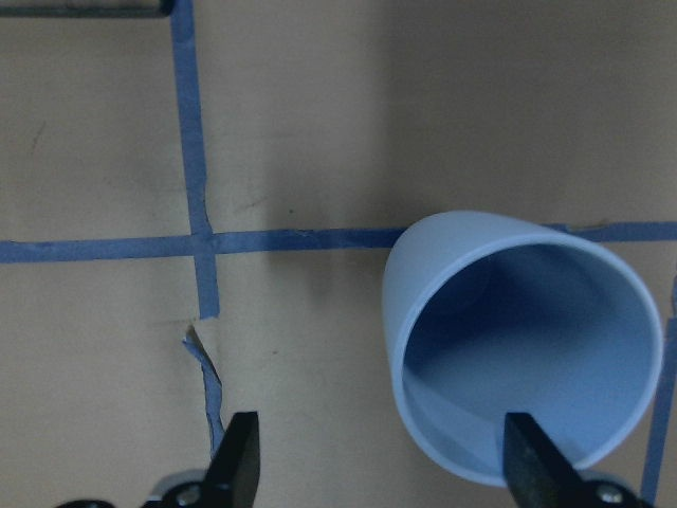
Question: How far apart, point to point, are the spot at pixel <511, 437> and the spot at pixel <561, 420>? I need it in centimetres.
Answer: 3.0 cm.

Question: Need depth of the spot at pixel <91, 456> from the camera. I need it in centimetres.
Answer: 25.2 cm.

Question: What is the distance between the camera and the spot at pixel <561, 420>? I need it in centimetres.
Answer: 16.1 cm.

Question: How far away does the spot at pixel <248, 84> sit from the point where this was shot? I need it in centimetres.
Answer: 20.9 cm.

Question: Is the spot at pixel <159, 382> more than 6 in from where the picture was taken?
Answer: Yep.

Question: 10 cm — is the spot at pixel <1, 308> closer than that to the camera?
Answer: Nope.

